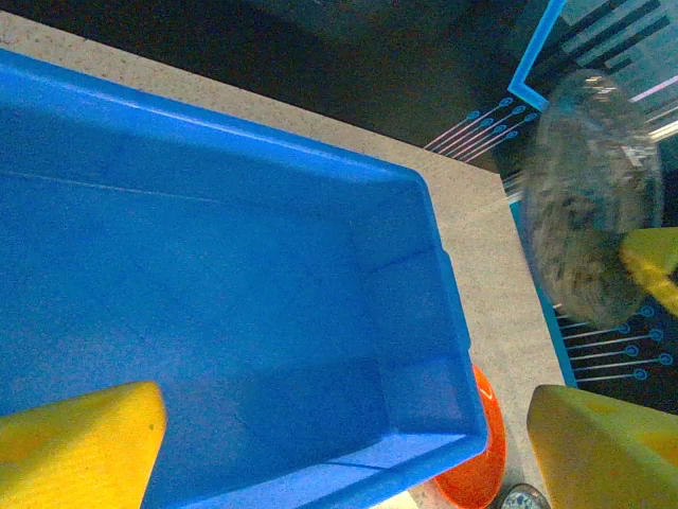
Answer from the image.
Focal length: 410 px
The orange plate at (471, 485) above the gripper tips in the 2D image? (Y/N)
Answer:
N.
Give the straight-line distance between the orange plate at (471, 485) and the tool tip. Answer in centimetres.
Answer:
About 41.6 cm straight-line.
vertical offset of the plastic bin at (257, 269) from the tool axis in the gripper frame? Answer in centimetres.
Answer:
It's 9.5 cm down in the gripper's frame.
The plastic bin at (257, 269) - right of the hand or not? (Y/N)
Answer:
N
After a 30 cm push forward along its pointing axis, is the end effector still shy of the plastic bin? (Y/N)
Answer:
N
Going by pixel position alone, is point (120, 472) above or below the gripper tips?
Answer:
Point (120, 472) appears below the gripper tips in the photo.
